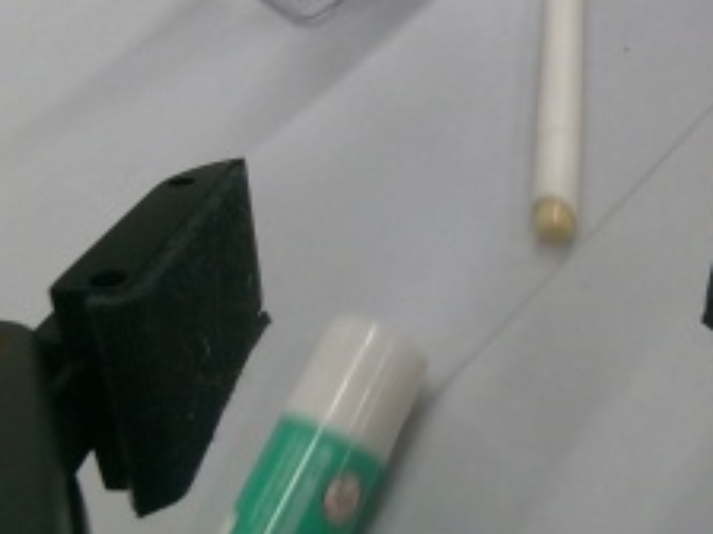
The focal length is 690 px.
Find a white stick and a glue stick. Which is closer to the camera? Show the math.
White stick: pixel (561, 61), depth ≈ 20.9 cm
Glue stick: pixel (313, 503), depth ≈ 13.8 cm
Depths: 13.8 < 20.9
Closer: glue stick
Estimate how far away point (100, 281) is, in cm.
7.6
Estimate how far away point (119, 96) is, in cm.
22.5
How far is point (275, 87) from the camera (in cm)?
22.1
